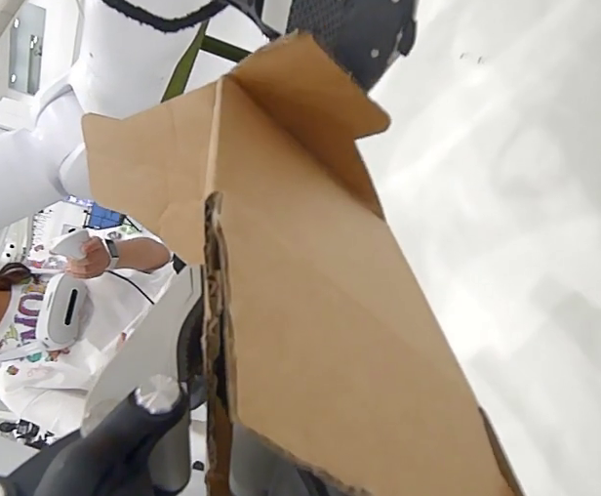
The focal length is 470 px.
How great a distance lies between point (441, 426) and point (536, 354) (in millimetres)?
208

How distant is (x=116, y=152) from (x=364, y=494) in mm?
120

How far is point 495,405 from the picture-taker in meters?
0.28

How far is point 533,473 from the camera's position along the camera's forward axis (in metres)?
0.25

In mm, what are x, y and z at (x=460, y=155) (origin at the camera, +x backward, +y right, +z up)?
(-353, 113, 68)

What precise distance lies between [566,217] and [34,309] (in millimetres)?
914

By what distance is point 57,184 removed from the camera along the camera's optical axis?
0.43 metres

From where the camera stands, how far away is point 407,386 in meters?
0.09

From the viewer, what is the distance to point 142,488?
2.88 inches

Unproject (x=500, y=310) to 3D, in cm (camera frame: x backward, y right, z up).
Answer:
(-29.4, 11.9, -3.7)

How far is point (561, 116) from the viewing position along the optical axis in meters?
0.28

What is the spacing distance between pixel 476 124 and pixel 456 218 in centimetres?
6.7

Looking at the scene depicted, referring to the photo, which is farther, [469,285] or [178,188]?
[469,285]

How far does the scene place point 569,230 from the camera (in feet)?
0.86

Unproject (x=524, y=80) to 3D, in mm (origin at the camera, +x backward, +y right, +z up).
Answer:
(-311, 140, 107)

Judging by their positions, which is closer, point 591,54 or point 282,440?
point 282,440

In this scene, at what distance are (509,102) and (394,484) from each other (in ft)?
1.01

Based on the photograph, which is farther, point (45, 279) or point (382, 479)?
point (45, 279)

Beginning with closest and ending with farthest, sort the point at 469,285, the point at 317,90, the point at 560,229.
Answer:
the point at 317,90, the point at 560,229, the point at 469,285

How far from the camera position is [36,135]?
41.5 cm

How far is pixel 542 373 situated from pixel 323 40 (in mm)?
220

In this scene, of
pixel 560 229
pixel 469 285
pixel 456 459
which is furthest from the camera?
pixel 469 285

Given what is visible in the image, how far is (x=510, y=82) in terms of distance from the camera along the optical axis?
12.67 inches
